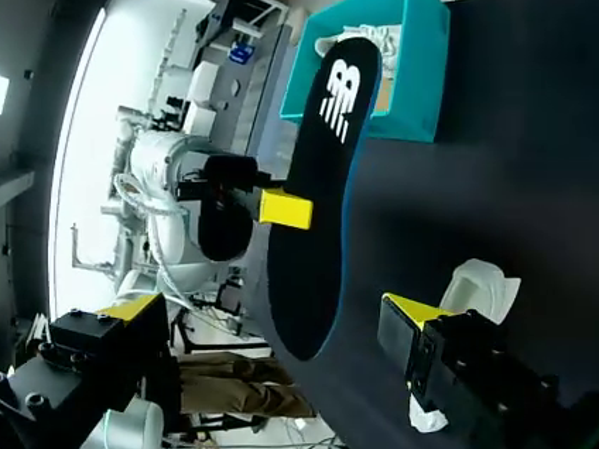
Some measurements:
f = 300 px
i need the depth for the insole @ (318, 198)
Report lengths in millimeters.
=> 216mm
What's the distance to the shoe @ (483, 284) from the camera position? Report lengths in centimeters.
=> 29.9cm
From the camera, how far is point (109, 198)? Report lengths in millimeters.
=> 1270mm
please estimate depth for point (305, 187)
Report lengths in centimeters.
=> 22.6cm
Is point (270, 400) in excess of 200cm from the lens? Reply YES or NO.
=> NO
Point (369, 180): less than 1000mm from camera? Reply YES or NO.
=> YES
